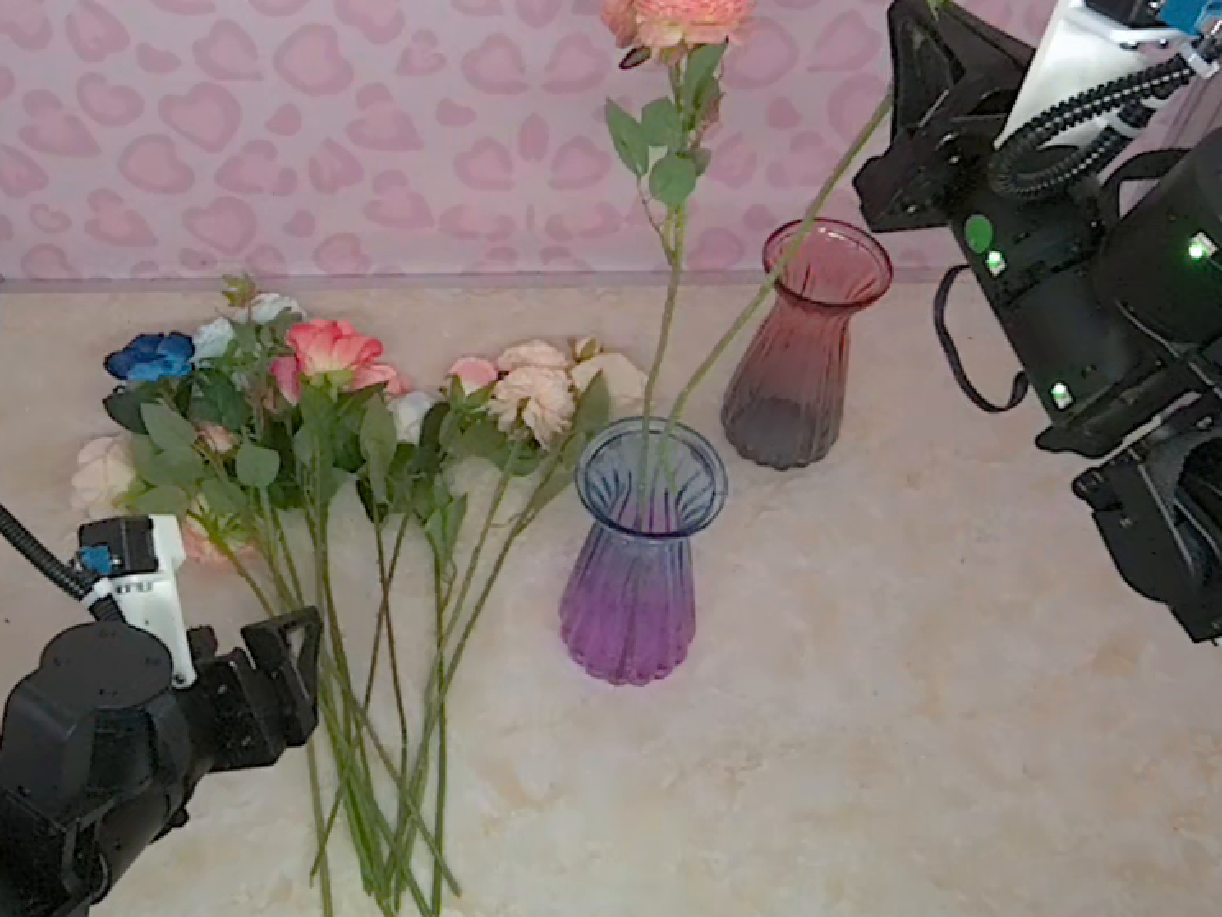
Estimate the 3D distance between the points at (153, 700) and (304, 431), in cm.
53.3
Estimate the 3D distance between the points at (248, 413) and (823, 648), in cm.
51.7
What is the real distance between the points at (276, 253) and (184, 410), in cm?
26.8
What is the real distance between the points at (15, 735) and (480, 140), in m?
0.76
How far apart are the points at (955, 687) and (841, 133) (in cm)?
50.7
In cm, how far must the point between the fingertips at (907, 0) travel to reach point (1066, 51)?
10.8
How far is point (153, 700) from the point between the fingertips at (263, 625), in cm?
21.3
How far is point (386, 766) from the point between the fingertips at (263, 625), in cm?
22.3
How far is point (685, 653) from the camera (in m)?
0.95
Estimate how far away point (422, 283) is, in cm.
124.2
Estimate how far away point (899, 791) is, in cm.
90.4
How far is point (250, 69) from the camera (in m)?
1.08
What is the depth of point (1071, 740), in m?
0.93
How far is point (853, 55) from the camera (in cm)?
55.2
